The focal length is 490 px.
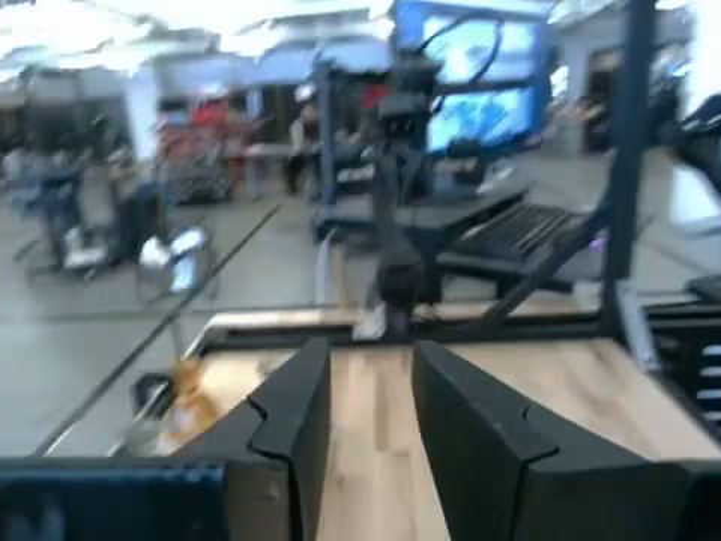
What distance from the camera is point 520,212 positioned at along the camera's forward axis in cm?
116.0

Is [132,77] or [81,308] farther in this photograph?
[132,77]

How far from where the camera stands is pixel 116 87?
3.353 m

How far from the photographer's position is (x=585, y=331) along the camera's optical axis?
0.743m

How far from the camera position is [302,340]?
2.386 feet

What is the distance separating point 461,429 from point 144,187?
327.8 cm

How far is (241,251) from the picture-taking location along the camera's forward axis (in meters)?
3.139

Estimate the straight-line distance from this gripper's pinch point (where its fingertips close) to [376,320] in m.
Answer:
0.667

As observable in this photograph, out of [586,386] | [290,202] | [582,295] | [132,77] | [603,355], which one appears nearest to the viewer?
[586,386]

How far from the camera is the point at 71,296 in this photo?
104.01 inches

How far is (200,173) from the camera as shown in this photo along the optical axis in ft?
11.988

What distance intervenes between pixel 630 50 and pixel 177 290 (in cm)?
248.1

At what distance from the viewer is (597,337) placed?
28.94 inches

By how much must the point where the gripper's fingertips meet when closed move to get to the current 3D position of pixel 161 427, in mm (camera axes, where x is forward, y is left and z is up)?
(367, 205, -139)

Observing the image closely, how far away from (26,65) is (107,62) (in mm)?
573

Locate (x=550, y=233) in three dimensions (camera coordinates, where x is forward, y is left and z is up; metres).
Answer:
(1.039, -0.393, 0.076)

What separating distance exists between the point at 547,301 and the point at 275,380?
32.42 inches

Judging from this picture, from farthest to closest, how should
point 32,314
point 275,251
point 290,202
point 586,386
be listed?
point 290,202, point 275,251, point 32,314, point 586,386

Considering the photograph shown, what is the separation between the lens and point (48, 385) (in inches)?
76.43

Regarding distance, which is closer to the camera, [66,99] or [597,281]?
[597,281]

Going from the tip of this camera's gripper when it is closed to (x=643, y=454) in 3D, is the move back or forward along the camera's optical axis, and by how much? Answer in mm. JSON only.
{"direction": "forward", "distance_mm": 419}

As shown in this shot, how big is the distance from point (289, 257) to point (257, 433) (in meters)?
3.003

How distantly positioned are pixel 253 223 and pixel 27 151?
157.4 cm

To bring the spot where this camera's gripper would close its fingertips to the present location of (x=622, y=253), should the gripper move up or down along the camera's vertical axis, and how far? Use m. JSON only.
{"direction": "up", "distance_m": 0.046}

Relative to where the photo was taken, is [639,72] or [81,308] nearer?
[639,72]

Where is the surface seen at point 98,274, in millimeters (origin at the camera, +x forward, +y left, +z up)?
(2891, 1622, -23)

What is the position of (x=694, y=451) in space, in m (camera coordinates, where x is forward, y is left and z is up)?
(0.531, -0.352, -0.191)
